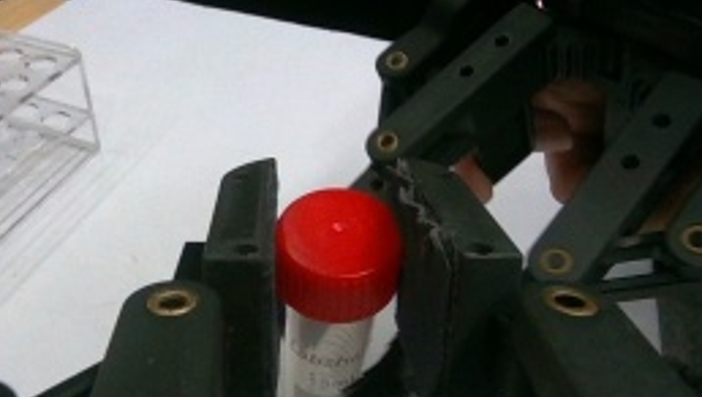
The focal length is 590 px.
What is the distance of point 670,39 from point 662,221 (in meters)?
0.037

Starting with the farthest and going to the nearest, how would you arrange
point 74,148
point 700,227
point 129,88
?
point 129,88 > point 74,148 > point 700,227

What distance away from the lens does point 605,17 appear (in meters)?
0.133

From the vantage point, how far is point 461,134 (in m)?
0.148

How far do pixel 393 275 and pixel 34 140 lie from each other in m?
0.305

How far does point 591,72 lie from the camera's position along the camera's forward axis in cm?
14.7

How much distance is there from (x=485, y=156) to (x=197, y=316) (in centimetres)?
11.2

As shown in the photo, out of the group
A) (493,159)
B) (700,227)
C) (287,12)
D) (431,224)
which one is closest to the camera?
(431,224)

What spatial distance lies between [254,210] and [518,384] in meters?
0.040

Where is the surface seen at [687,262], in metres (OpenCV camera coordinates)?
(0.055, 0.011, 0.105)

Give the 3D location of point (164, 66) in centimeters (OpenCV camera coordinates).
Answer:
(-14.8, -10.5, 45.4)

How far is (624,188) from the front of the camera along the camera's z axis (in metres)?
0.112

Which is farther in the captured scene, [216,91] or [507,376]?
[216,91]

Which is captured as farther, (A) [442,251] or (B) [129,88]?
(B) [129,88]

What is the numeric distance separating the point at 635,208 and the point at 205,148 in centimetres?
30.8

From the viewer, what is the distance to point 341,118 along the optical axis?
0.419 m

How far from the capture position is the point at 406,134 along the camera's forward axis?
0.141 metres

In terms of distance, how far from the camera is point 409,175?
9.8cm

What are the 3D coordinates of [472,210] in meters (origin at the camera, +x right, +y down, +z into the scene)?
(0.017, 0.002, 0.085)

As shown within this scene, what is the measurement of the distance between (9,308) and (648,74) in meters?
0.281

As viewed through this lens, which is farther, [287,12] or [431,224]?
[287,12]

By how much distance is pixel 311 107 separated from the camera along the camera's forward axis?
0.426 meters

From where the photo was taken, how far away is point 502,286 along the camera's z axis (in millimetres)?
75
